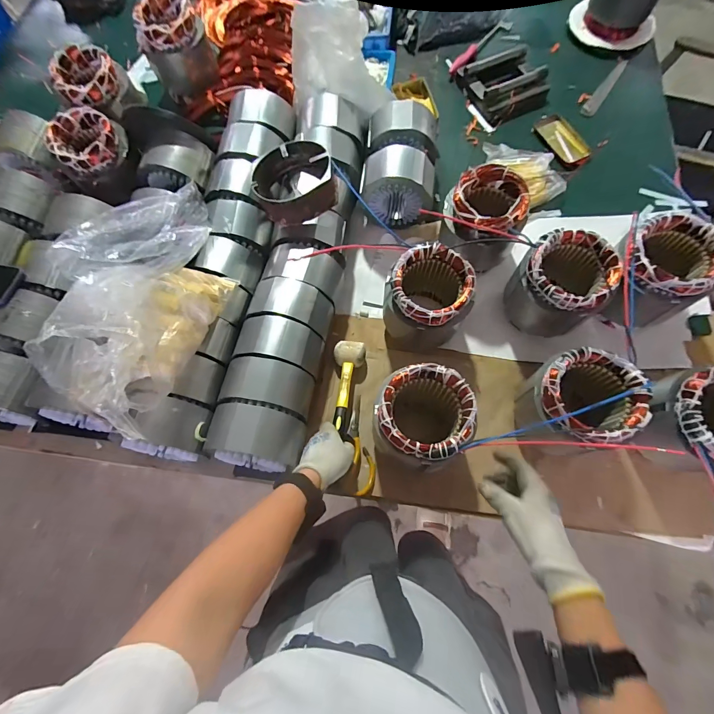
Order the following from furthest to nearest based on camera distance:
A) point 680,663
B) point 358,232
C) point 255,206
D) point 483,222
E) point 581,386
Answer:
point 680,663
point 358,232
point 255,206
point 483,222
point 581,386

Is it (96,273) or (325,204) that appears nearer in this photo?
(96,273)

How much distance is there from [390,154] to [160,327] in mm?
539

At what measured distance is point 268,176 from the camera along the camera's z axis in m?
0.712

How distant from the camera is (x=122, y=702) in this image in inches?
7.90

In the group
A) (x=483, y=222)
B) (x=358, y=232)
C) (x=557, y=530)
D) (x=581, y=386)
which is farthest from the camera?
(x=358, y=232)

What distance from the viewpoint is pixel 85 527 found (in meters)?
1.557

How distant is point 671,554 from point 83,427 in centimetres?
181.0

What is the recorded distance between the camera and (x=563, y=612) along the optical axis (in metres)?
0.334

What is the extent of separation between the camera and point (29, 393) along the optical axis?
56.5cm

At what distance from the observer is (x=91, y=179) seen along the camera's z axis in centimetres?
76.1

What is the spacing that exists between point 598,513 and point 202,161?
1.013m

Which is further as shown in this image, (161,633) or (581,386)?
(581,386)

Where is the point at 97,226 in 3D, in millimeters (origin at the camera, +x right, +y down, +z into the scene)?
(-373, -184, 514)

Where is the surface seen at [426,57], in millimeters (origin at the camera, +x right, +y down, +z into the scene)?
(189, -805, 993)

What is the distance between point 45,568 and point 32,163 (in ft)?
5.669

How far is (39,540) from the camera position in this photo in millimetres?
1507

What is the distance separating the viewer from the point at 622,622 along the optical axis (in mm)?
1271

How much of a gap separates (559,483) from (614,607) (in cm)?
120.7

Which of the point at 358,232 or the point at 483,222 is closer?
the point at 483,222

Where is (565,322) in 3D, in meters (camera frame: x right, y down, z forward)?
(0.366, -0.057, 0.614)

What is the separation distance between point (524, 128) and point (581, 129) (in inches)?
5.39

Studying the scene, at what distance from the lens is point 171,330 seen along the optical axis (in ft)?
1.665
